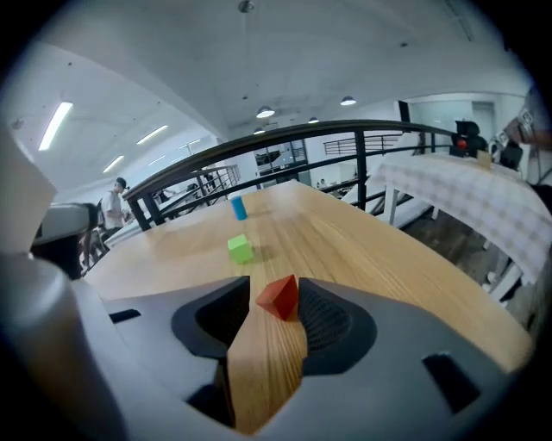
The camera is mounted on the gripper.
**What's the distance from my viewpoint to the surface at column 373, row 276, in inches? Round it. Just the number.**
4

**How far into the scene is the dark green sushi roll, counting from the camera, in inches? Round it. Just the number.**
not in frame

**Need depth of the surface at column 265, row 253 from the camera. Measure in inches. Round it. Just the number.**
8

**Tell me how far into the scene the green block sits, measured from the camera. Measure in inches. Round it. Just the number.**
7

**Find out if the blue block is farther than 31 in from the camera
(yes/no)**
no

